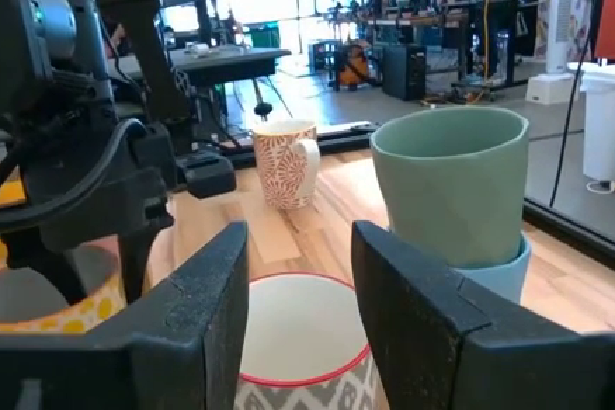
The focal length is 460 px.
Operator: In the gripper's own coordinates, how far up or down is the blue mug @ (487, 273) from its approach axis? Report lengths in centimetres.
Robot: 10.3 cm down
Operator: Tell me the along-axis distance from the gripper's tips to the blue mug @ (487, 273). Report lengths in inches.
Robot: 5.3 in
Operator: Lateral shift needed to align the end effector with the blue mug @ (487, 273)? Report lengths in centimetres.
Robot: 12.4 cm right
